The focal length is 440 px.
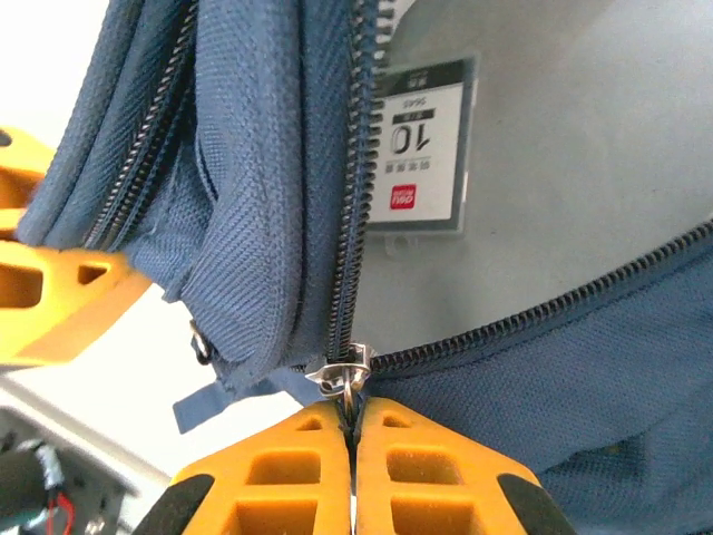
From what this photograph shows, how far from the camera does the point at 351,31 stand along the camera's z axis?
0.217 ft

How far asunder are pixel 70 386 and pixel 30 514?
0.104 metres

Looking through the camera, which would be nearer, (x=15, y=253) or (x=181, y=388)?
(x=15, y=253)

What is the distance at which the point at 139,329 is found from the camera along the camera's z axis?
364mm

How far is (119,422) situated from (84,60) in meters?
0.353

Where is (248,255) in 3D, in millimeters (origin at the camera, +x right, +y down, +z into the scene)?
(-20, -2, 78)

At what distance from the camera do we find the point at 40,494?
0.369m

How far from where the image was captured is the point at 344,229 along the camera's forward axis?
0.080 metres

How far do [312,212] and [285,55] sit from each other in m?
0.025

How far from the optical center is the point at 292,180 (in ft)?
0.239

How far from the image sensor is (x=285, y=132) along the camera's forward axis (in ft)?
0.229

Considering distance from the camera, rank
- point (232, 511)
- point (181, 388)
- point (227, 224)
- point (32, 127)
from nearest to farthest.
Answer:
1. point (232, 511)
2. point (227, 224)
3. point (181, 388)
4. point (32, 127)

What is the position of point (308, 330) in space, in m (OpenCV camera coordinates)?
(-0.010, 0.013, 0.089)

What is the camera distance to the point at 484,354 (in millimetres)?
103

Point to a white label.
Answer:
[423,145]

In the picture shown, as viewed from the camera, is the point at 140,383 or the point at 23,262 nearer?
the point at 23,262

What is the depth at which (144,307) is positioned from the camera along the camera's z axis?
364mm

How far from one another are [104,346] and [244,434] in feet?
0.560
